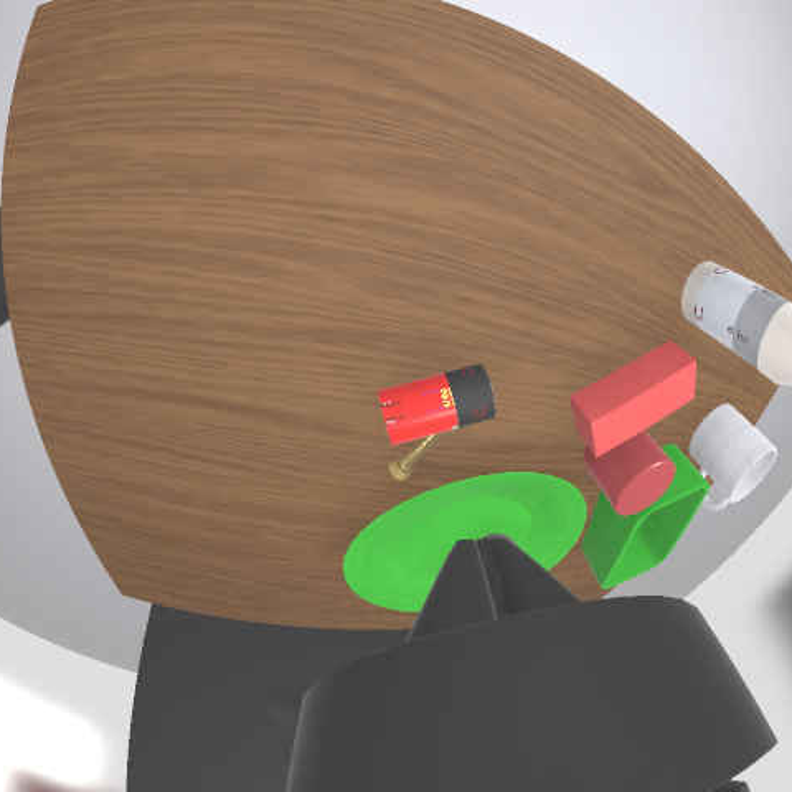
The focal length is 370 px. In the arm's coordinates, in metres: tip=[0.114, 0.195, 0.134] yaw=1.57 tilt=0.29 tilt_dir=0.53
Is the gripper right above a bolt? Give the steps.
Bolt: pixel (403, 464)
Spot straight below the gripper: (411, 349)
Error right in the picture ≈ -0.006 m
Error up in the picture ≈ -0.080 m
Picture right, in the arm's axes = (cos(yaw), sin(yaw)) = (cos(1.57), sin(1.57)) = (0.001, 1.000)
Picture up, in the arm's axes = (-sin(yaw), cos(yaw)) = (-1.000, 0.001)
Move = error right × picture right + error up × picture up = -0.006 × (0.001, 1.000) + (-0.080) × (-1.000, 0.001) = (0.080, -0.006) m
New position = tip + move = (0.114, 0.195) + (0.080, -0.006) = (0.194, 0.189) m
Distance to move = √(0.080² + (-0.006)²) = 0.080 m
Lined up (within 0.02 m)? 0.080 ≥ 0.02, so no
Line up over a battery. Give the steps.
Battery: pixel (438, 403)
Spot straight below the gripper: (411, 349)
Error right in the picture ≈ 0.011 m
Error up in the picture ≈ -0.018 m
Picture right, in the arm's axes = (cos(yaw), sin(yaw)) = (cos(1.57), sin(1.57)) = (0.001, 1.000)
Picture up, in the arm's axes = (-sin(yaw), cos(yaw)) = (-1.000, 0.001)
Move = error right × picture right + error up × picture up = 0.011 × (0.001, 1.000) + (-0.018) × (-1.000, 0.001) = (0.018, 0.011) m
New position = tip + move = (0.114, 0.195) + (0.018, 0.011) = (0.132, 0.206) m
Distance to move = √(0.018² + 0.011²) = 0.021 m
Lined up to begin with (within 0.02 m)? 0.021 ≥ 0.02, so no
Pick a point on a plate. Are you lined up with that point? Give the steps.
Plate: pixel (452, 513)
Spot straight below the gripper: (411, 349)
Error right in the picture ≈ 0.036 m
Error up in the picture ≈ -0.150 m
Picture right, in the arm's axes = (cos(yaw), sin(yaw)) = (cos(1.57), sin(1.57)) = (0.001, 1.000)
Picture up, in the arm's axes = (-sin(yaw), cos(yaw)) = (-1.000, 0.001)
Move = error right × picture right + error up × picture up = 0.036 × (0.001, 1.000) + (-0.150) × (-1.000, 0.001) = (0.150, 0.036) m
New position = tip + move = (0.114, 0.195) + (0.150, 0.036) = (0.264, 0.231) m
Distance to move = √(0.150² + 0.036²) = 0.154 m
Lined up (within 0.02 m)? 0.154 ≥ 0.02, so no
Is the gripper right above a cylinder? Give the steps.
Cylinder: pixel (632, 472)
Spot straight below the gripper: (411, 349)
Error right in the picture ≈ 0.155 m
Error up in the picture ≈ -0.078 m
Picture right, in the arm's axes = (cos(yaw), sin(yaw)) = (cos(1.57), sin(1.57)) = (0.001, 1.000)
Picture up, in the arm's axes = (-sin(yaw), cos(yaw)) = (-1.000, 0.001)
Move = error right × picture right + error up × picture up = 0.155 × (0.001, 1.000) + (-0.078) × (-1.000, 0.001) = (0.078, 0.155) m
New position = tip + move = (0.114, 0.195) + (0.078, 0.155) = (0.192, 0.350) m
Distance to move = √(0.078² + 0.155²) = 0.174 m
Lined up (within 0.02 m)? 0.174 ≥ 0.02, so no
